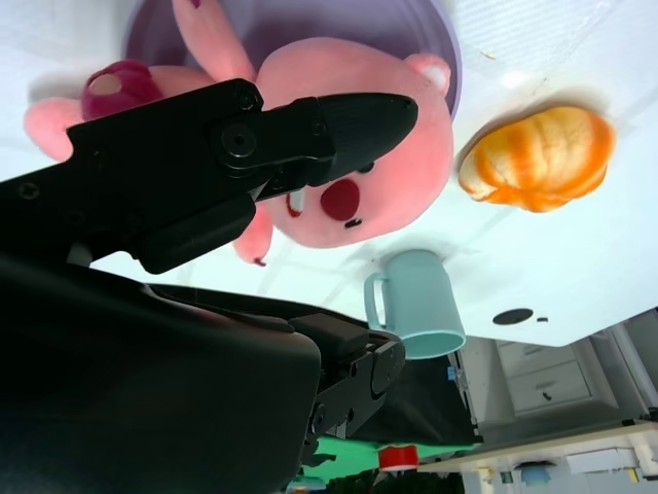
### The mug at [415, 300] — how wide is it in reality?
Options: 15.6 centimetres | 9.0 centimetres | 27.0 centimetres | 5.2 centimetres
9.0 centimetres

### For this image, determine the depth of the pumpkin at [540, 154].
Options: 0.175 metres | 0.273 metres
0.273 metres

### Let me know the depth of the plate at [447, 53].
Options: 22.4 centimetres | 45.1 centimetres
22.4 centimetres

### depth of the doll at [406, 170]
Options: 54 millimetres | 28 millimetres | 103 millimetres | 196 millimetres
196 millimetres

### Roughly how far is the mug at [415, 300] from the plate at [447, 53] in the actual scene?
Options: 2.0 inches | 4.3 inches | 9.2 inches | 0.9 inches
9.2 inches

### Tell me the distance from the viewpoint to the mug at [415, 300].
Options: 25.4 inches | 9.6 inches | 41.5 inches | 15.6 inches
15.6 inches

